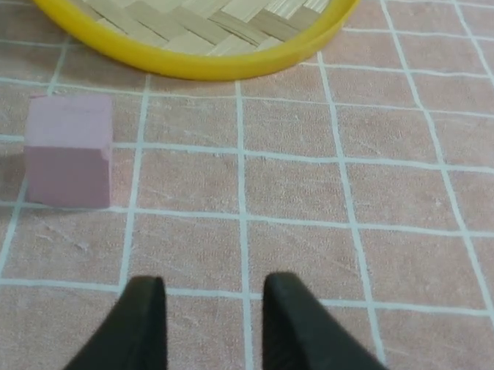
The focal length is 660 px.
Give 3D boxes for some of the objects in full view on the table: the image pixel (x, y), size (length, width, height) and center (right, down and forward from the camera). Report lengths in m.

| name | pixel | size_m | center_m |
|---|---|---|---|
| pink cube block | [69, 139] | [0.034, 0.032, 0.035] | [-0.073, -0.012, 0.274] |

